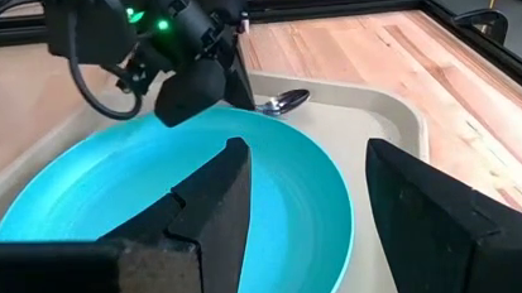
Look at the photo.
Input: Would a gripper starting at the left edge of the image have less or more risk of hitting the plate @ (129, 179) than one at the right edge?
Output: more
Input: If the robot grabbed at the view's centre and missed the tray @ (394, 128), which way should the next attempt move, right or left?
Output: right
Input: If the tray @ (394, 128) is the target, which direction of camera turn would worsen the aim, left or right?
Output: left
Input: In a 1x2 grid whose cells are indexed by increasing x, which cell contains the plate @ (129, 179), column 0 or column 1?
Output: column 0
